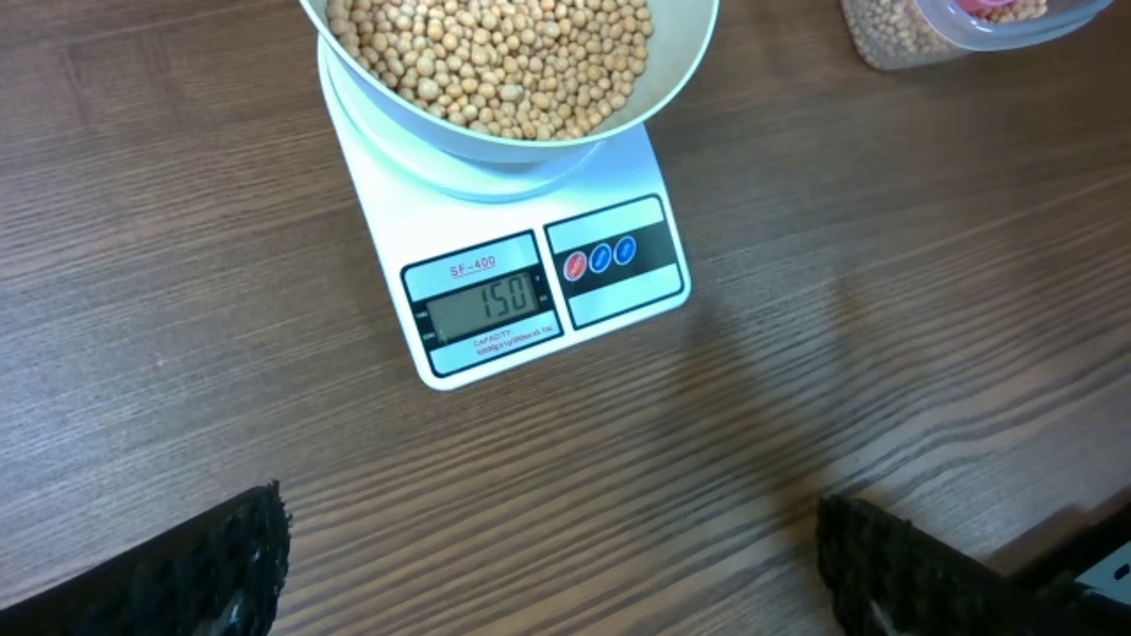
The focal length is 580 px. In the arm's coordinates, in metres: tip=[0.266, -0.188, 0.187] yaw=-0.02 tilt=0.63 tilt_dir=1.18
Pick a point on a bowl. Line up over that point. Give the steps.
Bowl: at (686, 66)
Spot straight below the gripper: (461, 433)
Gap right in the image ≈ 0.075 m
Gap up in the image ≈ 0.152 m
Image right, in the arm's axes = (cos(yaw), sin(yaw)) = (cos(-0.02), sin(-0.02)) = (1.000, -0.020)
Image up, in the arm's axes = (-sin(yaw), cos(yaw)) = (0.020, 1.000)
Move = gap right * image right + gap up * image up = 0.075 * (1.000, -0.020) + 0.152 * (0.020, 1.000) = (0.078, 0.150) m
New position = tip + move = (0.266, -0.188) + (0.078, 0.150) = (0.344, -0.038) m
Distance to move = sqrt(0.078^2 + 0.150^2) = 0.169 m
Lined up to begin with (within 0.02 m)? 0.169 >= 0.02, so no
